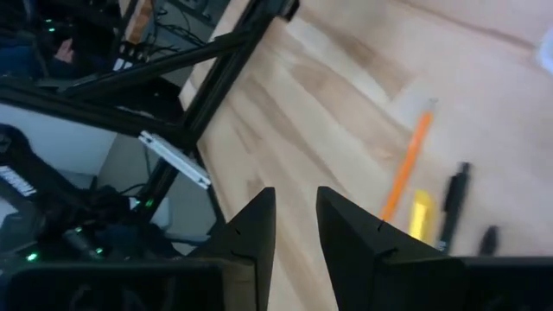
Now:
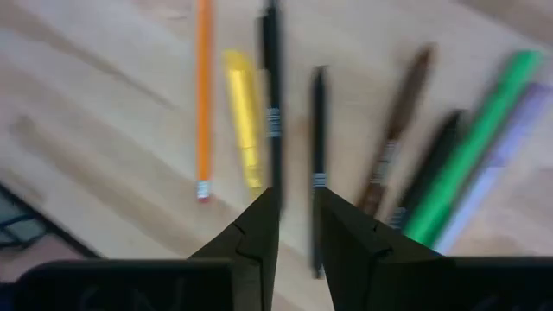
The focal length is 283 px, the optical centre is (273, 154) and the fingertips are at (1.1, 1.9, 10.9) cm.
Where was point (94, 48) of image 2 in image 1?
[323, 157]
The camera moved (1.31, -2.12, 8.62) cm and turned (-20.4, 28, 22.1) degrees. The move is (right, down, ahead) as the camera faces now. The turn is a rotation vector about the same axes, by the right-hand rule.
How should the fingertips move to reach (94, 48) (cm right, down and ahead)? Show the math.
In image 1: (323, 157)
Lens distortion: small
Corrected for the turn = (323, 157) rotated by (20.4, -28, -22.1) degrees = (157, 58)
Disparity in x = 157 - 94 = 63 px
Pixels from centre = 157 - 273 = -116 px
Depth = (focal length * move right - pixels from centre * move ahead) / disparity = (283 * 1.31 - (-116) * 8.62) / 63 = (370.73 - (-999.92)) / 63 = 1370.65 / 63 = 21.8 cm
Right of the camera ~ -14.0 cm
Down from the camera ~ -8.2 cm
From the fingertips = (right, down, depth) - fingertips = (-14.0, -8.2, 21.8) - (1.1, 1.9, 10.9) = (-15.1, -10.1, 10.9) cm
Would closing now pinch that exact spot? no
